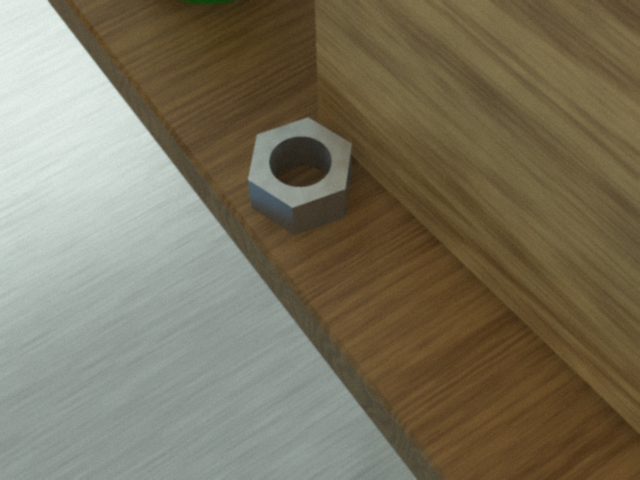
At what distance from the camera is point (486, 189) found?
15.98 inches

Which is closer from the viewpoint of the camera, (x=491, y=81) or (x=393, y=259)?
(x=491, y=81)

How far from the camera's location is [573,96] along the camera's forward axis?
1.091 feet

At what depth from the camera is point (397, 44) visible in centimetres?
39.9

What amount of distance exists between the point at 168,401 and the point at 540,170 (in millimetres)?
868

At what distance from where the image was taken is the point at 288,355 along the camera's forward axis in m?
1.213

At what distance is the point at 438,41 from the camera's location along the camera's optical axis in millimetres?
376

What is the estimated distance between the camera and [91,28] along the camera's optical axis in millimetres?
529

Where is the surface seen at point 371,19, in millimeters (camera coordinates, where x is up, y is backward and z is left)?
(76, -404, -18)

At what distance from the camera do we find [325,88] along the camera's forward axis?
46.7cm

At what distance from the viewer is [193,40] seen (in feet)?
1.716

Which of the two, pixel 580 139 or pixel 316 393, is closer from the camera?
pixel 580 139

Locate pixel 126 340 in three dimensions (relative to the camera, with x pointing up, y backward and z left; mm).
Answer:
(-106, -1225, 204)

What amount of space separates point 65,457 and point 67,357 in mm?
111

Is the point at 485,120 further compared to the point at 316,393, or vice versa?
the point at 316,393

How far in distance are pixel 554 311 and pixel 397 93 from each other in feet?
0.316

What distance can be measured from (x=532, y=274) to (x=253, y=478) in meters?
0.774
